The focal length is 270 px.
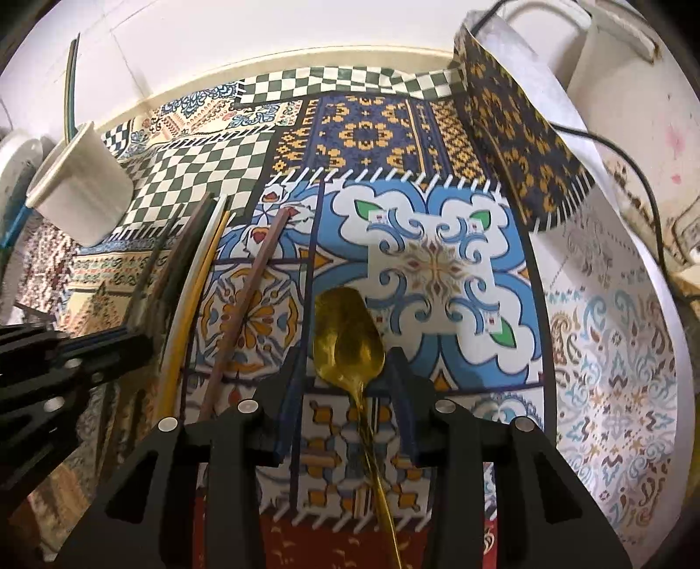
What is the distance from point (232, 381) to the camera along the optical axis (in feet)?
0.401

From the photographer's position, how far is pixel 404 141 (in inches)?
7.08

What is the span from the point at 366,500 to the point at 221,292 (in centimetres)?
13.2

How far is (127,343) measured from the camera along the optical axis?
98mm

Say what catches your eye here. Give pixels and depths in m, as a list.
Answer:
- patchwork-print oilcloth (437, 263): 0.139 m

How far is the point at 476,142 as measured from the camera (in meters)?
0.181

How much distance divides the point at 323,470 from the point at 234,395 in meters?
0.057

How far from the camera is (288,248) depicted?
5.77 inches

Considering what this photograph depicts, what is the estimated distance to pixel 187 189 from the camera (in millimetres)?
176

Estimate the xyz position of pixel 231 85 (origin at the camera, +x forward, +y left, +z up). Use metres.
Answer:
(0.215, 0.122, 0.224)

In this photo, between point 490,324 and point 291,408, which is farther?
point 490,324

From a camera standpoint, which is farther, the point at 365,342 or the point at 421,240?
the point at 421,240

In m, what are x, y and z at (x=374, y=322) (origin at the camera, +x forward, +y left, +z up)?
(0.128, -0.015, -0.016)

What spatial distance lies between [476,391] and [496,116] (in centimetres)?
18.3

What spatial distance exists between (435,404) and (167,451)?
0.079 m

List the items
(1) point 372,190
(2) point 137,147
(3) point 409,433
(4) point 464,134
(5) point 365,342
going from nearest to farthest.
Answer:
(3) point 409,433 → (5) point 365,342 → (1) point 372,190 → (4) point 464,134 → (2) point 137,147

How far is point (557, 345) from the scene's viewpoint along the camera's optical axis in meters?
0.116

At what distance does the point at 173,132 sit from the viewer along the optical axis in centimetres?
22.0
